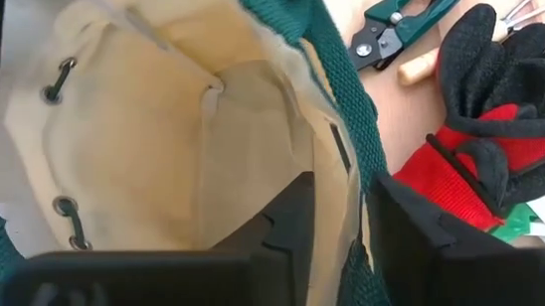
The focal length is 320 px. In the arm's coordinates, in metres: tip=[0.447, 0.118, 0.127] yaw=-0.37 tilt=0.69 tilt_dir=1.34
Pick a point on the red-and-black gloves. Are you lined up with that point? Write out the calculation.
Red-and-black gloves: pixel (505, 117)
Going straight down, the gripper lands at: (349, 212)
Error right in the image ≈ 0.095 m
Error up in the image ≈ 0.051 m
Image right, in the arm's axes = (cos(yaw), sin(yaw)) = (cos(-0.37), sin(-0.37)) = (0.932, -0.362)
Image up, in the arm's axes = (-sin(yaw), cos(yaw)) = (0.362, 0.932)
Move = error right * image right + error up * image up = 0.095 * (0.932, -0.362) + 0.051 * (0.362, 0.932) = (0.107, 0.013) m
New position = tip + move = (0.447, 0.118) + (0.107, 0.013) = (0.554, 0.131) m
Distance to move = sqrt(0.107^2 + 0.013^2) = 0.108 m
Lined up (within 0.02 m)? 0.108 >= 0.02, so no
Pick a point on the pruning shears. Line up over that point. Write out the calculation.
Pruning shears: pixel (417, 24)
Going straight down, the gripper lands at: (349, 212)
Error right in the image ≈ 0.058 m
Error up in the image ≈ 0.143 m
Image right, in the arm's axes = (cos(yaw), sin(yaw)) = (cos(-0.37), sin(-0.37)) = (0.932, -0.362)
Image up, in the arm's axes = (-sin(yaw), cos(yaw)) = (0.362, 0.932)
Move = error right * image right + error up * image up = 0.058 * (0.932, -0.362) + 0.143 * (0.362, 0.932) = (0.106, 0.112) m
New position = tip + move = (0.447, 0.118) + (0.106, 0.112) = (0.553, 0.230) m
Distance to move = sqrt(0.106^2 + 0.112^2) = 0.154 m
Lined up before moving (within 0.02 m)? 0.154 >= 0.02, so no
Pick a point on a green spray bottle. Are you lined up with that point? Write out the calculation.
Green spray bottle: pixel (520, 222)
Going straight down, the gripper lands at: (349, 212)
Error right in the image ≈ 0.107 m
Error up in the image ≈ -0.008 m
Image right, in the arm's axes = (cos(yaw), sin(yaw)) = (cos(-0.37), sin(-0.37)) = (0.932, -0.362)
Image up, in the arm's axes = (-sin(yaw), cos(yaw)) = (0.362, 0.932)
Move = error right * image right + error up * image up = 0.107 * (0.932, -0.362) + (-0.008) * (0.362, 0.932) = (0.097, -0.046) m
New position = tip + move = (0.447, 0.118) + (0.097, -0.046) = (0.544, 0.072) m
Distance to move = sqrt(0.097^2 + (-0.046)^2) = 0.107 m
Lined up (within 0.02 m)? 0.107 >= 0.02, so no
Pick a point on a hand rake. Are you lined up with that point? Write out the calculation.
Hand rake: pixel (539, 12)
Going straight down, the gripper lands at: (349, 212)
Error right in the image ≈ 0.163 m
Error up in the image ≈ 0.161 m
Image right, in the arm's axes = (cos(yaw), sin(yaw)) = (cos(-0.37), sin(-0.37)) = (0.932, -0.362)
Image up, in the arm's axes = (-sin(yaw), cos(yaw)) = (0.362, 0.932)
Move = error right * image right + error up * image up = 0.163 * (0.932, -0.362) + 0.161 * (0.362, 0.932) = (0.210, 0.091) m
New position = tip + move = (0.447, 0.118) + (0.210, 0.091) = (0.657, 0.209) m
Distance to move = sqrt(0.210^2 + 0.091^2) = 0.229 m
Lined up (within 0.02 m)? 0.229 >= 0.02, so no
